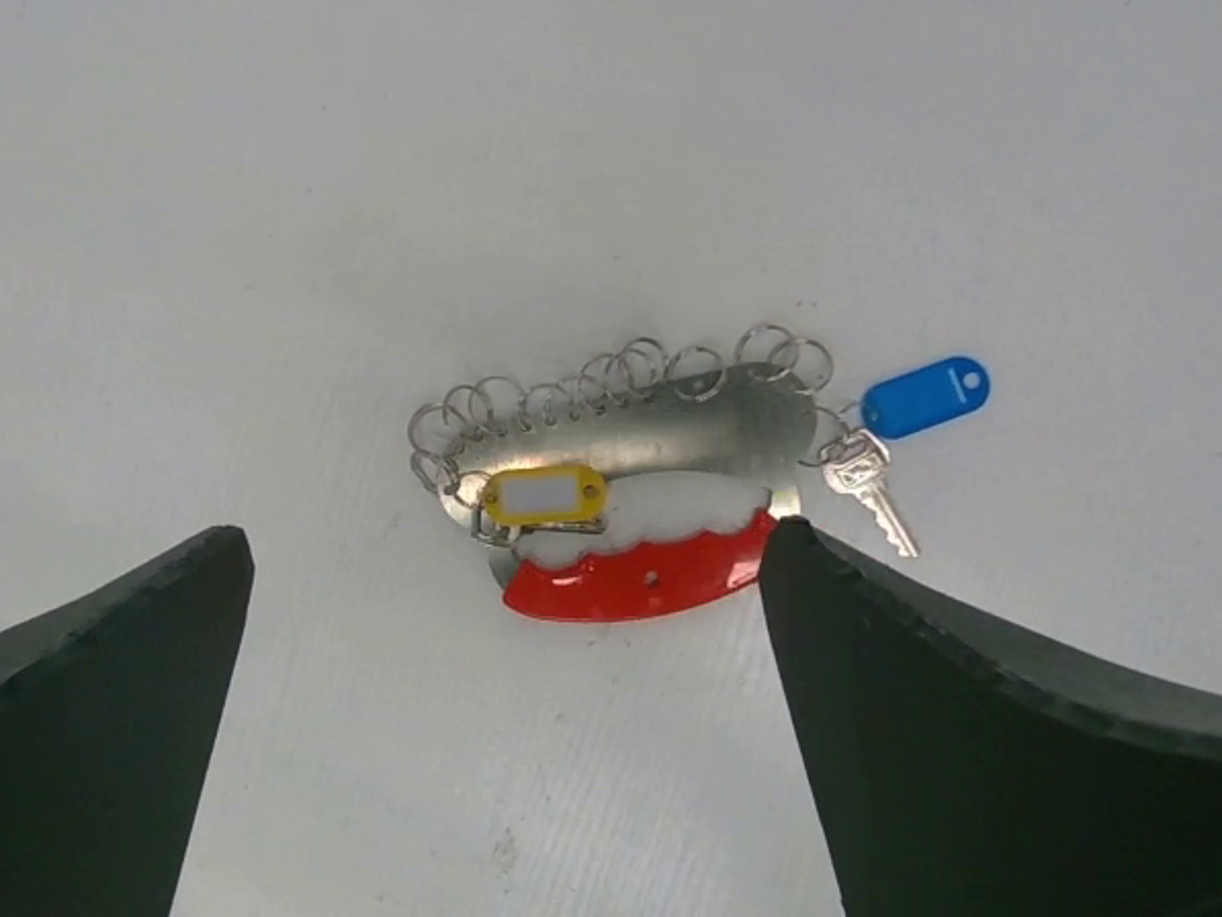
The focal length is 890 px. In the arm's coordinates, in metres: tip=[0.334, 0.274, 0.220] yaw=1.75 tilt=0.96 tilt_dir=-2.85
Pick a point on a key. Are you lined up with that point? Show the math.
Key: at (856, 457)
Going straight down, the gripper lands at: (596, 515)
Error right in the image: about 0.099 m
Error up in the image: about 0.022 m
Image right, in the arm's axes = (cos(yaw), sin(yaw)) = (cos(1.75), sin(1.75)) = (-0.178, 0.984)
Image up, in the arm's axes = (-sin(yaw), cos(yaw)) = (-0.984, -0.178)
Move = error right * image right + error up * image up = 0.099 * (-0.178, 0.984) + 0.022 * (-0.984, -0.178) = (-0.039, 0.093) m
New position = tip + move = (0.334, 0.274) + (-0.039, 0.093) = (0.295, 0.367) m
Distance to move = sqrt((-0.039)^2 + 0.093^2) = 0.101 m
Lined up (within 0.02 m)? 0.101 >= 0.02, so no
